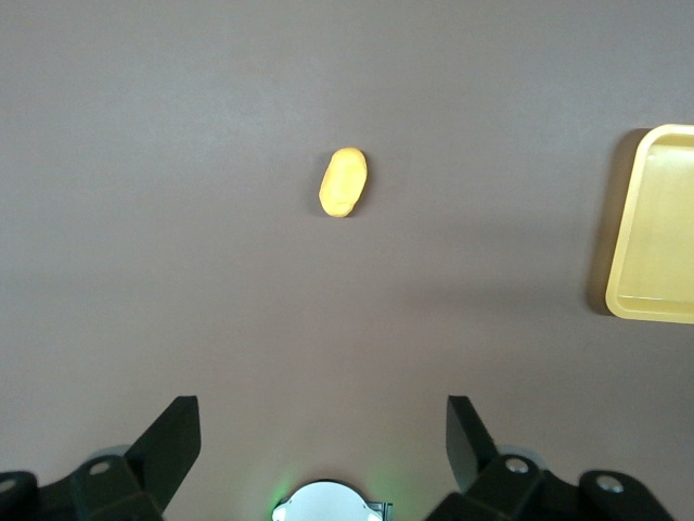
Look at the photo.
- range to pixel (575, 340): 0.614 m
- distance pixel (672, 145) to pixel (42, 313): 0.953 m
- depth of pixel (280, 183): 0.597 m
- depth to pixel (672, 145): 0.551 m
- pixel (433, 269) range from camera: 0.607 m
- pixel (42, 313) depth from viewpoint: 0.664 m
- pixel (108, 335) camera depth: 0.664 m
